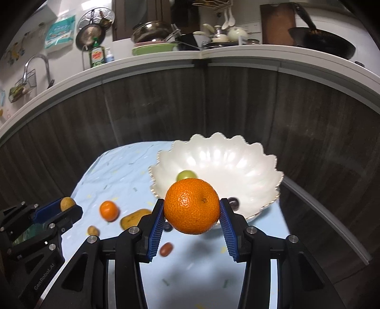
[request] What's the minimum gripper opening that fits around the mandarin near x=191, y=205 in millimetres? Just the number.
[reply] 45
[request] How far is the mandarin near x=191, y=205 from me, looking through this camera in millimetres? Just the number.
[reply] 98
